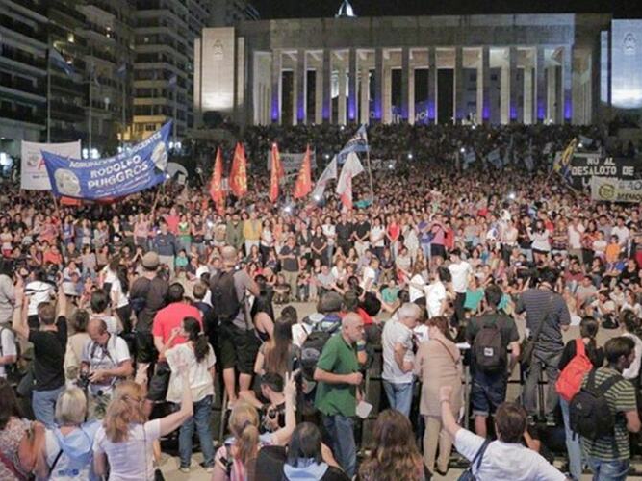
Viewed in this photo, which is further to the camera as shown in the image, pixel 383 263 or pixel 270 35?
pixel 270 35

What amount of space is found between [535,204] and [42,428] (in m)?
24.3

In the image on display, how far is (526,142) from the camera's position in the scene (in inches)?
2125

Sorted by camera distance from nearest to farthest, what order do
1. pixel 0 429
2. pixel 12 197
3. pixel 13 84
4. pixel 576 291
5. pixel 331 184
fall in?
pixel 0 429
pixel 576 291
pixel 12 197
pixel 331 184
pixel 13 84

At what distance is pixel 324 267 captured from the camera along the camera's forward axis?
1883 cm

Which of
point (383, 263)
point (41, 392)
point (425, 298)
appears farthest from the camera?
point (383, 263)

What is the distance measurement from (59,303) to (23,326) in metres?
2.73

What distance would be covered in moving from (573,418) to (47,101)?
244ft

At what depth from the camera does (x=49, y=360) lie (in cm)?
797

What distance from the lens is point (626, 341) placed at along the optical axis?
6.32 meters

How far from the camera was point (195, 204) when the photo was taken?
28694mm

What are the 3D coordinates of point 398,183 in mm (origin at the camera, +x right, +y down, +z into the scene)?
(3448, -2564, 40127)

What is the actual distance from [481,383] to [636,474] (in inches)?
65.4

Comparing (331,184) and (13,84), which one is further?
(13,84)

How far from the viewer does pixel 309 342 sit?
7.59 m

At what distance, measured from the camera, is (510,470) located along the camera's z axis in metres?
5.10

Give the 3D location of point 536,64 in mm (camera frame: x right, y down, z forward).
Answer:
(16981, -13836, 70364)

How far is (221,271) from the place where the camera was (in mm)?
9828

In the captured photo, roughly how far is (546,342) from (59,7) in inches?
3112

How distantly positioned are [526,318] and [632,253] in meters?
10.4

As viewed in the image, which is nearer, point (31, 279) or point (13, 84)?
point (31, 279)

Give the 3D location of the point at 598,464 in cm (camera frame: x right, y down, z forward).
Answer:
(197, 159, 636)

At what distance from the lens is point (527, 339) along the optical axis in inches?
361
